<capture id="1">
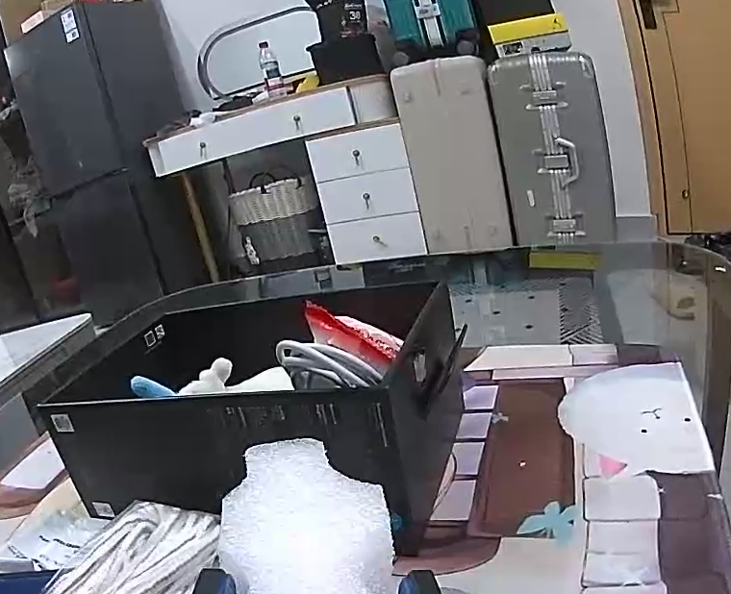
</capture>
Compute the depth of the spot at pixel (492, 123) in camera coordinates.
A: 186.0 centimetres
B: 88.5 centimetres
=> A
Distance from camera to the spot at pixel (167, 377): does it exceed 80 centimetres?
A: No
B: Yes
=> A
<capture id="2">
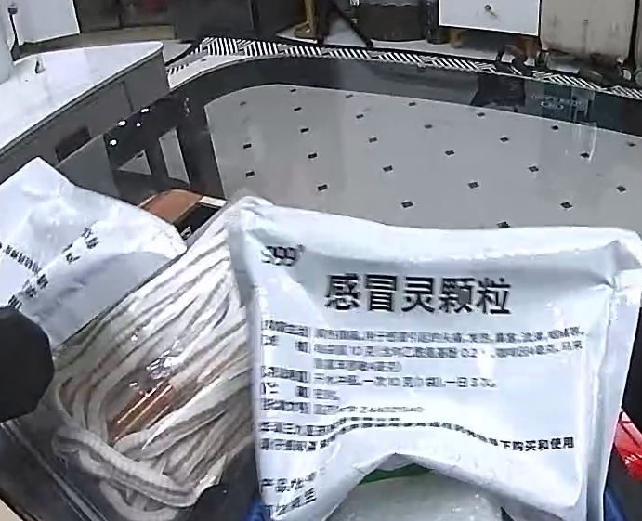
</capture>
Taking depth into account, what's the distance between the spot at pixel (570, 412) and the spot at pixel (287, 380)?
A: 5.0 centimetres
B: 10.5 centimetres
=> A
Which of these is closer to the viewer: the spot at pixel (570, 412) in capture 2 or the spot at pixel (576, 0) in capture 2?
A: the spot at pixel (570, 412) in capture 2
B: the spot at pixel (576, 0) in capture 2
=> A
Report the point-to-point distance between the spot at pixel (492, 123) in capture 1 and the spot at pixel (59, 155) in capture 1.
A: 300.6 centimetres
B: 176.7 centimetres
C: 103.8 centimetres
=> B
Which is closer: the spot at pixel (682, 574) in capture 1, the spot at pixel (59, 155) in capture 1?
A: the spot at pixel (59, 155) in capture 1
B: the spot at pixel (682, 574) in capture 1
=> B
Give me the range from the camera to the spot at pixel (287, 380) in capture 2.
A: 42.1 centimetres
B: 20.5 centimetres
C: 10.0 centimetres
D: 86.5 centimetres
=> C
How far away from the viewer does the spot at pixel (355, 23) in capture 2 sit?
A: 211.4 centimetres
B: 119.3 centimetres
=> A
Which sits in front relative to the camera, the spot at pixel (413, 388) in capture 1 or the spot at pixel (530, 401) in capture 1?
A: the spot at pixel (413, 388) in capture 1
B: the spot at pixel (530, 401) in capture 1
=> A
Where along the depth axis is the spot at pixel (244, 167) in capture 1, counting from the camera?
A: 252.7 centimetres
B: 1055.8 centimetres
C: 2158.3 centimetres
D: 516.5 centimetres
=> A
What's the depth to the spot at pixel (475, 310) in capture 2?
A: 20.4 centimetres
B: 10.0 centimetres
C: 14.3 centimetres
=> B
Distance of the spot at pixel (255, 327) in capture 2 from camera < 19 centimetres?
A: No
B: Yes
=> B
